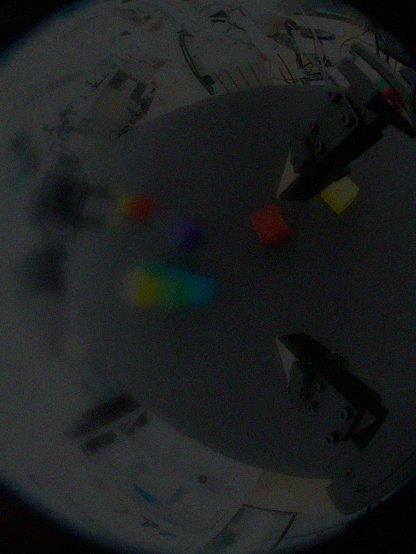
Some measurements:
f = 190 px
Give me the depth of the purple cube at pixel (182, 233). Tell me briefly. Around 8.9 inches.
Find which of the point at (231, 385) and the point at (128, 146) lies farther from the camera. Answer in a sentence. The farther one is the point at (128, 146).
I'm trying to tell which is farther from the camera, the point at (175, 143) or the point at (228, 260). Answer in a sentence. The point at (175, 143) is further away.
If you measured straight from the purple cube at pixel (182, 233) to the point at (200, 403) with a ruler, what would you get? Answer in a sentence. That's roughly 10.7 inches.
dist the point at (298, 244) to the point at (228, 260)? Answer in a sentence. My estimate is 3.4 inches.
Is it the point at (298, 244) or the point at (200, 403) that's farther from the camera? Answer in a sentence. I think the point at (200, 403).
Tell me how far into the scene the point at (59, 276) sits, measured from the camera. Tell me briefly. Looks like 56.5 inches.
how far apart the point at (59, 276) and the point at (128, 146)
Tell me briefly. Around 68.3 inches, point to point.
